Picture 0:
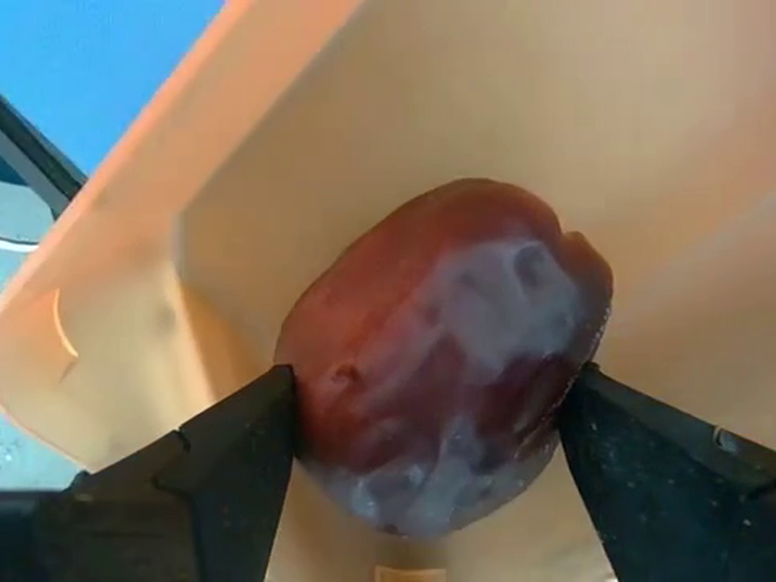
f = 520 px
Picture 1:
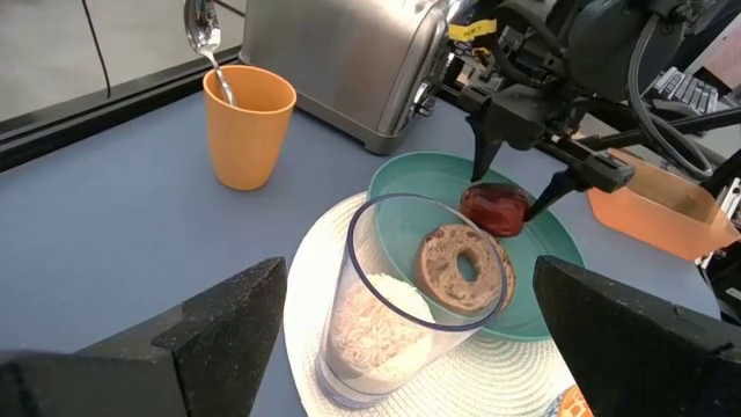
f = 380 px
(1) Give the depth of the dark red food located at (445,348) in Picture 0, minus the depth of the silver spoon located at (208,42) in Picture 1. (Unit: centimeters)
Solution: -22.7 cm
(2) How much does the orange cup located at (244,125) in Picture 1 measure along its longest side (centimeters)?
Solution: 12.0 cm
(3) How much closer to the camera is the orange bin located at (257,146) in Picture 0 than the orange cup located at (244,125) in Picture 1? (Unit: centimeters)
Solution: 17.9 cm
